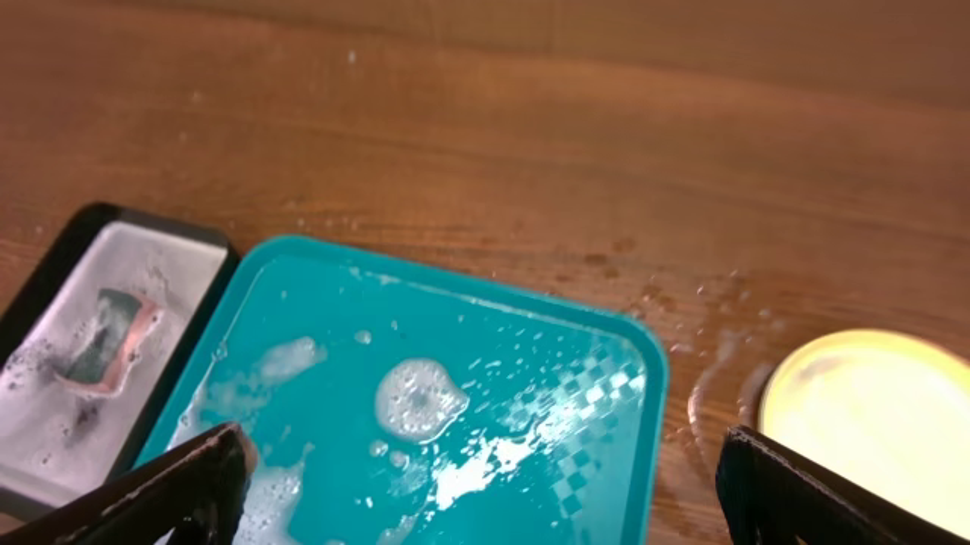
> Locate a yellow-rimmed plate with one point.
(887, 417)
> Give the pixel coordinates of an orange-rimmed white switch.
There isn't an orange-rimmed white switch in this view.
